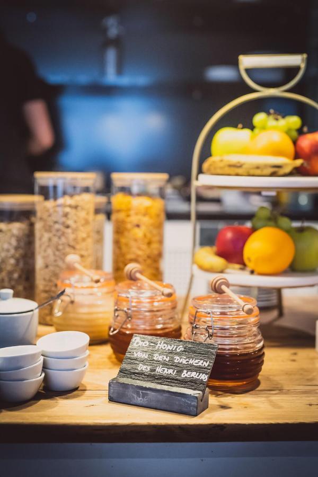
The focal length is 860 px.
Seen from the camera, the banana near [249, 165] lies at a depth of 4.5 feet.
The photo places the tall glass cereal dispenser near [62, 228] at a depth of 4.8 feet.
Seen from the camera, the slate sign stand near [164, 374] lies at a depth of 3.7 feet.
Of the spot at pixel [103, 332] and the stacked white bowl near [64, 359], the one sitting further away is the spot at pixel [103, 332].
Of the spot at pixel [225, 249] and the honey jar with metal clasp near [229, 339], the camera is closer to the honey jar with metal clasp near [229, 339].
